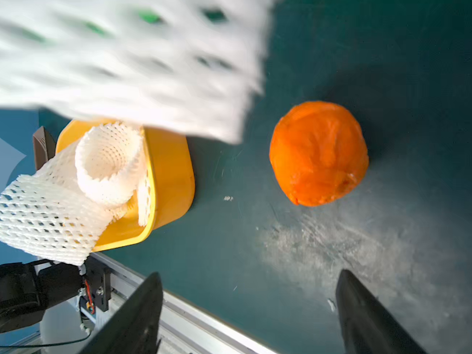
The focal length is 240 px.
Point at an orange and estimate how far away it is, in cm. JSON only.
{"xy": [319, 159], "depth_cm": 14.7}
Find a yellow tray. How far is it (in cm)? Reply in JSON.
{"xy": [169, 165], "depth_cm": 25.5}
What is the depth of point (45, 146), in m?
0.555
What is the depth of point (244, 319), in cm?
25.4
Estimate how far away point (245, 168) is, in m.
0.247
